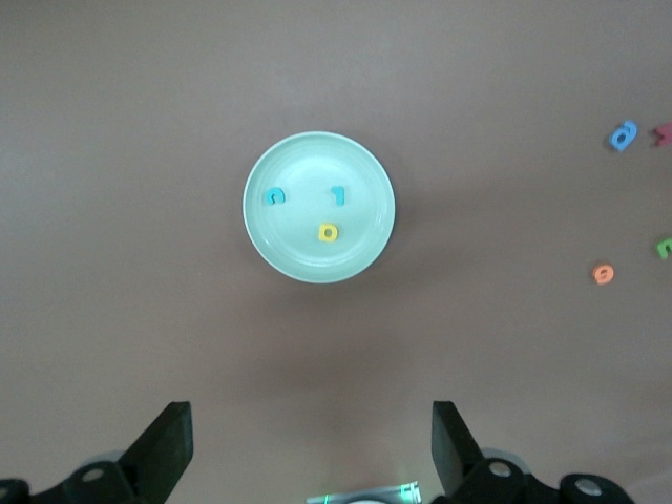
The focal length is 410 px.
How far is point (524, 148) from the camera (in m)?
0.52
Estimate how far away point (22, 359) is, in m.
0.63
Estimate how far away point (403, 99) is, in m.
0.51
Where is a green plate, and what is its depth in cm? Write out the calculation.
Position in the image: (306, 253)
Opposite edges: (243, 207), (395, 207)
Span in the image = 395 − 243 = 152 px
Physical span ≈ 19.6 cm
Depth = focal length × physical span ÷ span in the image = 410 × 19.6 ÷ 152 = 52.9 cm
